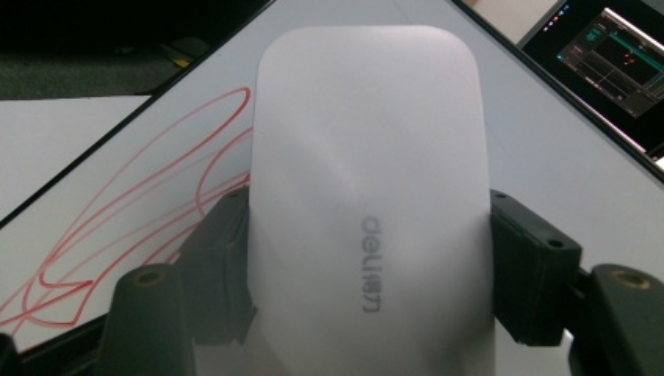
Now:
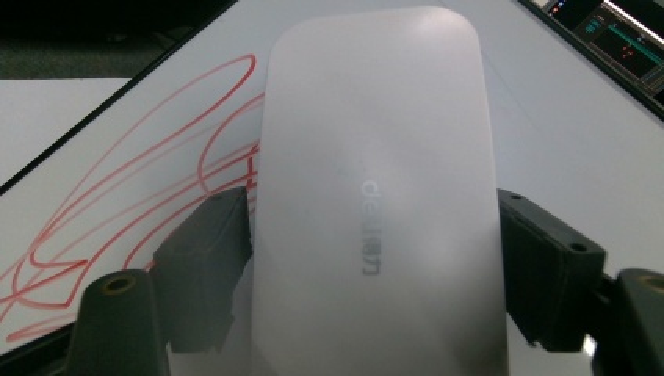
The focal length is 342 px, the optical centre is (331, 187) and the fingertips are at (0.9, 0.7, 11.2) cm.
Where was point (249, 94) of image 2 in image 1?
[243, 125]
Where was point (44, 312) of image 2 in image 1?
[52, 330]
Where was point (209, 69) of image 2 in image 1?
[206, 101]
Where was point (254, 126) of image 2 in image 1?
[246, 155]
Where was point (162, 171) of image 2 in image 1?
[163, 197]
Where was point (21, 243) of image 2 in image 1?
[30, 265]
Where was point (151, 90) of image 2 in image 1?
[152, 120]
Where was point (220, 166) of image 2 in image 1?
[216, 193]
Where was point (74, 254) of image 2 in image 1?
[81, 275]
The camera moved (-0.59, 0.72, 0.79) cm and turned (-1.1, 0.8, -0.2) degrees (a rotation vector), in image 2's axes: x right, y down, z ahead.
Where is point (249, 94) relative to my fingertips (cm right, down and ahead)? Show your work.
Same point in image 1: (243, 125)
Lens distortion: small
Without the rotation = (243, 125) rotated by (1.1, -0.8, 0.2) degrees = (238, 118)
Disparity in y = 118 - 94 = 24 px
Pixels from centre = 118 - 187 = -69 px
Depth = (focal length · move down - pixels from centre · move ahead) / disparity = (342 · 0.72 - (-69) · 0.79) / 24 = (246.24 - (-54.51)) / 24 = 300.75 / 24 = 12.5 cm
Right of the camera = (x - centre x) · depth / focal length = (249 - 331) · 12.5 / 342 = -3.0 cm
Down from the camera = (y - centre y) · depth / focal length = (94 - 187) · 12.5 / 342 = -3.4 cm
Offset = (right, down, depth) - fingertips = (-3.0, -3.4, 12.5) - (0.9, 0.7, 11.2) = (-3.9, -4.1, 1.3) cm
Is that point where the fingertips would close? no
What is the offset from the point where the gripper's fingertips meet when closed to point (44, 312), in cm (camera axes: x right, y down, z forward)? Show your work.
Same point in image 1: (52, 330)
Lens distortion: small
Without the rotation = (52, 330) rotated by (1.1, -0.8, 0.2) degrees = (46, 323)
Disparity in y = 323 - 312 = 11 px
Pixels from centre = 323 - 187 = 136 px
Depth = (focal length · move down - pixels from centre · move ahead) / disparity = (342 · 0.72 - 136 · 0.79) / 11 = (246.24 - 107.44) / 11 = 138.8 / 11 = 12.6 cm
Right of the camera ≈ -10.7 cm
Down from the camera ≈ 4.7 cm
Offset = (right, down, depth) - fingertips = (-10.7, 4.7, 12.6) - (0.9, 0.7, 11.2) = (-11.6, 4.0, 1.4) cm
Is that point where the fingertips would close? no
